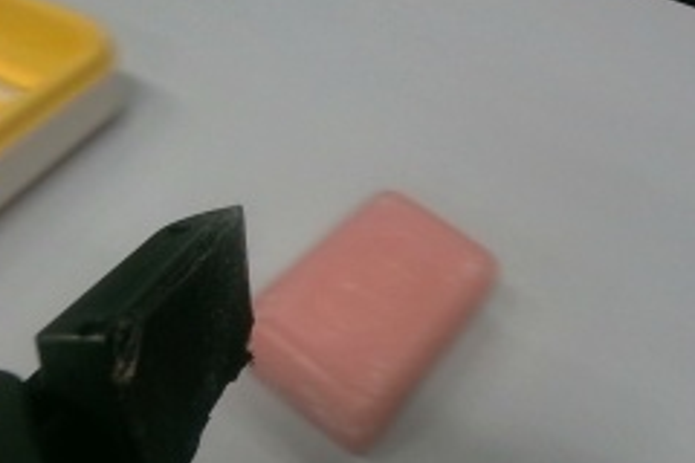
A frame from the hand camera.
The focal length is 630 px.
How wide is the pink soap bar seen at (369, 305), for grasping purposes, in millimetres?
Approximately 51 millimetres.
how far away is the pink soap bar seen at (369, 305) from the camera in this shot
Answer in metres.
Approximately 0.187 metres.
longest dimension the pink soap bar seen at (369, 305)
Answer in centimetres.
Approximately 7.5 centimetres.
